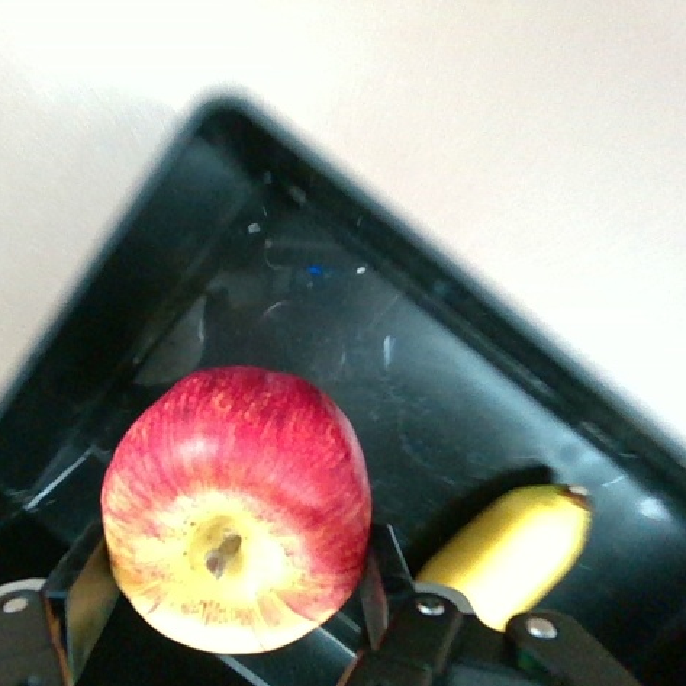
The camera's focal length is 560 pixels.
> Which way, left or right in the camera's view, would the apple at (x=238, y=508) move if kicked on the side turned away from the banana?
right
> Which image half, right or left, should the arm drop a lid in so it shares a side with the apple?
left
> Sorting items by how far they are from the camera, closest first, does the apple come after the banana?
no
